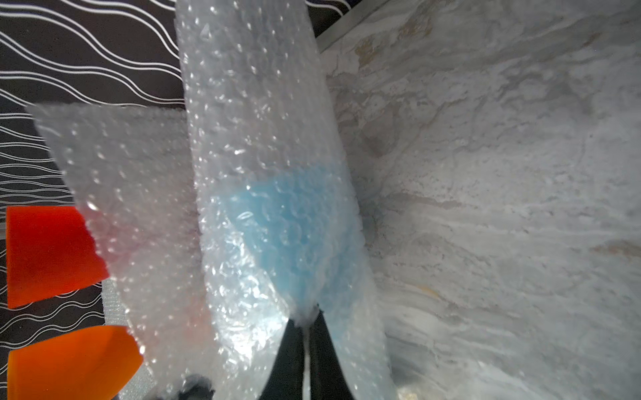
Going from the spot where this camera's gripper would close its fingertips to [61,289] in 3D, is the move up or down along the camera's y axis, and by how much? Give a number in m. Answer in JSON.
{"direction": "down", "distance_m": 0.028}

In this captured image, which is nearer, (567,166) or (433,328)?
(567,166)

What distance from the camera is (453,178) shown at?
0.474ft

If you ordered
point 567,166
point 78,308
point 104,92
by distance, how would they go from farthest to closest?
1. point 78,308
2. point 104,92
3. point 567,166

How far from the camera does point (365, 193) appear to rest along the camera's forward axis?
0.178m

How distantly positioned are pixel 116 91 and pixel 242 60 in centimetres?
25.3

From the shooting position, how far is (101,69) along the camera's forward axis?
8.61 inches

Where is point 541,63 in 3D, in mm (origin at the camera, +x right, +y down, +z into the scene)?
(124, -67, 121)

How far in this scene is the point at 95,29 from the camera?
182 millimetres

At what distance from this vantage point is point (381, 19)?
0.170 meters

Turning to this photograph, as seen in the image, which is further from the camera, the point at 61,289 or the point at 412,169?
the point at 61,289

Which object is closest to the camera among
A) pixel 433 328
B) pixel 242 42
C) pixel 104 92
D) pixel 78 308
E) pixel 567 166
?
pixel 242 42

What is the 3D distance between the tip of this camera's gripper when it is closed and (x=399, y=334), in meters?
0.103

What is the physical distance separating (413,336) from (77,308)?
88.0 centimetres

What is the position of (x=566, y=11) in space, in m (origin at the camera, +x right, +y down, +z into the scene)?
(0.132, -0.089, 0.116)

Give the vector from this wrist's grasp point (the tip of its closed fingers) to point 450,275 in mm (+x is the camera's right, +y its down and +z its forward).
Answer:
(90, -3, 51)

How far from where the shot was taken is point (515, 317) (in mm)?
128

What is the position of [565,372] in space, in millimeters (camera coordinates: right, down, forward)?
(133, 86, 117)

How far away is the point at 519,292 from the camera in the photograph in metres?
0.127

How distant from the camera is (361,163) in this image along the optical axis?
0.179 m

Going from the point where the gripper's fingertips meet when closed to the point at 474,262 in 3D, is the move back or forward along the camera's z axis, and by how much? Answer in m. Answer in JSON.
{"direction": "forward", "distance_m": 0.043}

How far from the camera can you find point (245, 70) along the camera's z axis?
0.290 ft

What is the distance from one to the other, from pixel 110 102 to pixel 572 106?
0.402 m

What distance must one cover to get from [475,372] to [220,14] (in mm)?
222

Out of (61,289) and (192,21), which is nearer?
(192,21)

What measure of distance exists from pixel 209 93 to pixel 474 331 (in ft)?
0.621

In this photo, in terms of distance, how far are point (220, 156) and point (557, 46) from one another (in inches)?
6.99
